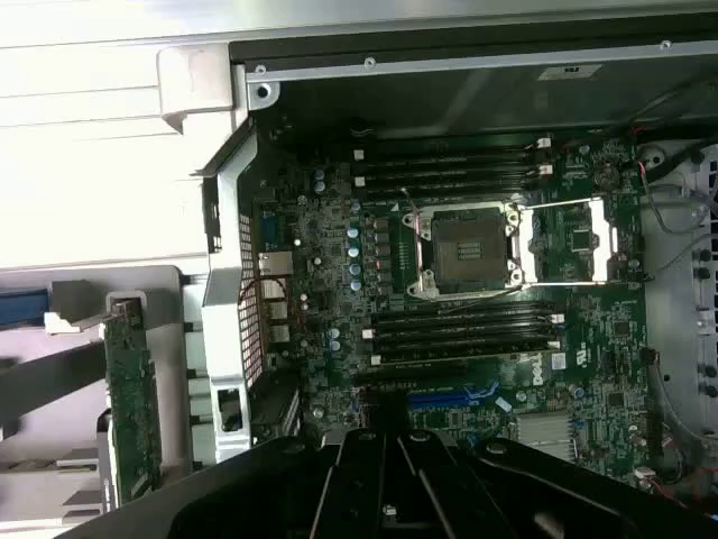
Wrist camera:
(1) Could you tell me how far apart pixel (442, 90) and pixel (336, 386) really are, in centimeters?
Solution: It's about 23 centimeters.
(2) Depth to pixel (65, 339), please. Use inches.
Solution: About 14 inches.
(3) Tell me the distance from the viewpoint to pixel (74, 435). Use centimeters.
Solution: Close to 37 centimeters.
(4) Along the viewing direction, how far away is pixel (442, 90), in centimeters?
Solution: 25 centimeters, roughly.
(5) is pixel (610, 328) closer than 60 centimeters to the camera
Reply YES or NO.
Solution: YES
